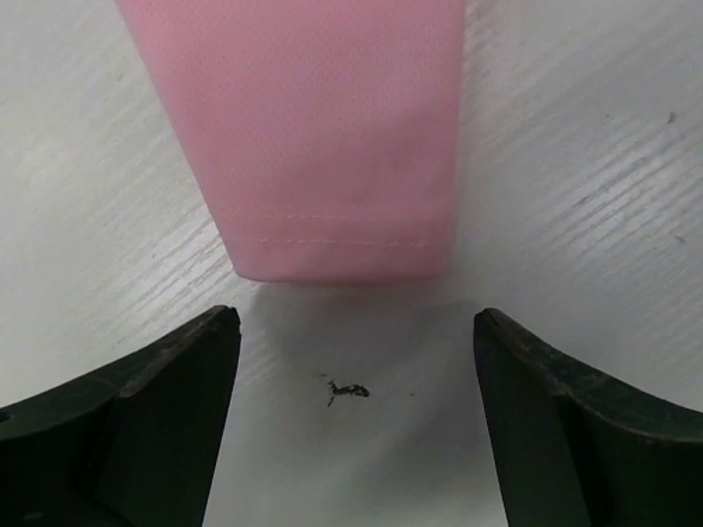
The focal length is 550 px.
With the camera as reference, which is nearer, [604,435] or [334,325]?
[604,435]

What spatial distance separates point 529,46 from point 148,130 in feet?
0.339

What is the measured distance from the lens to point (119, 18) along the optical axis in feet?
0.486

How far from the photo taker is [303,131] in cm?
13.9

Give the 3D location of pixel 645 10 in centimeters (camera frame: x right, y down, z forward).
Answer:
(7.2, -6.2, 12.9)

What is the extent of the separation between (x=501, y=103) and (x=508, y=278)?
4.5cm

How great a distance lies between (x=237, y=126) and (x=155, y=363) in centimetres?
6.5

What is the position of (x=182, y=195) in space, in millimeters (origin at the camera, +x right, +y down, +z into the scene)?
(-47, -19, 153)

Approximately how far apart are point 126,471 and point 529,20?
0.132 metres

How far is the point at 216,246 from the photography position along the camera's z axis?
0.155 metres

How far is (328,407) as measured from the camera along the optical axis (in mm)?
157

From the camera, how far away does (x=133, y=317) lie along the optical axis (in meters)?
0.162

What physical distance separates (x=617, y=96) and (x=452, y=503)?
0.120 m

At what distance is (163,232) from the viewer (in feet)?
0.511

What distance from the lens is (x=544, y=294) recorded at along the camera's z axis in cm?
14.3

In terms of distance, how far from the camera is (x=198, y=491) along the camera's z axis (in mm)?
125

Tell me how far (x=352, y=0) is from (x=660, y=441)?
0.118 m

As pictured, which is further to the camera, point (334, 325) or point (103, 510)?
point (334, 325)

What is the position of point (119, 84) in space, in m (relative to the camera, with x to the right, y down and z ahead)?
(-0.063, -0.049, 0.151)

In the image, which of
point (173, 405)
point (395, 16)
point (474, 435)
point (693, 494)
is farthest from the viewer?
point (474, 435)

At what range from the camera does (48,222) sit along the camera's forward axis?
0.526 ft

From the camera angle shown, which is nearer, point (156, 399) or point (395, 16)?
point (156, 399)

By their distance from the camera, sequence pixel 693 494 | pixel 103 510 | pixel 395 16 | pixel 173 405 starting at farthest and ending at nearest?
pixel 395 16
pixel 173 405
pixel 103 510
pixel 693 494
